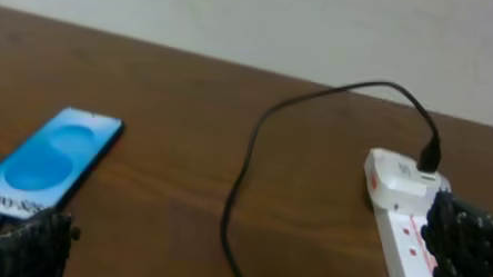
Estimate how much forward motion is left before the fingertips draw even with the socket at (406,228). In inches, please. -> around 6.9 in
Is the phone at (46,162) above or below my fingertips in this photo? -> above
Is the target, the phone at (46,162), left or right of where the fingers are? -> left
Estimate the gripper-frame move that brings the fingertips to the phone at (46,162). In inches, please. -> 7.1 in left, 4.7 in down and 8.3 in forward
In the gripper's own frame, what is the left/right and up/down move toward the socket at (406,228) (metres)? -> 0.152 m right and 0.165 m down
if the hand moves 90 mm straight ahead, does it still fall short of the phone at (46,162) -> yes
